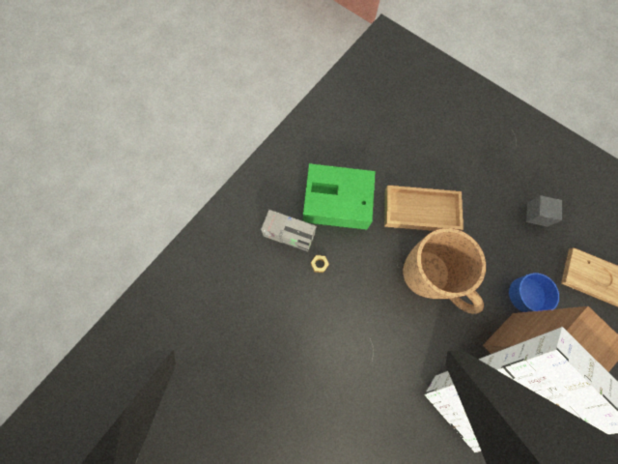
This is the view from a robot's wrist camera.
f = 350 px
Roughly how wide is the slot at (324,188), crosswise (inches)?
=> 0.6 in
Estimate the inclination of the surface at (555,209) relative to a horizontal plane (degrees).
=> 0°
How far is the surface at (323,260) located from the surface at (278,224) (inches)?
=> 2.9 in
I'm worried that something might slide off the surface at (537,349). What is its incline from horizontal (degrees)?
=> 90°
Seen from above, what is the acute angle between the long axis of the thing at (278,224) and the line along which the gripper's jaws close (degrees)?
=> 20°
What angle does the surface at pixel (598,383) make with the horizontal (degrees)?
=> 30°
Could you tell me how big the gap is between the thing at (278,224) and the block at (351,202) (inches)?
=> 0.4 in
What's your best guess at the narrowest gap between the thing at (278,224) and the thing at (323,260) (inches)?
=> 0.5 in
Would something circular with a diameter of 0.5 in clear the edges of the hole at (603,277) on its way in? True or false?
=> true
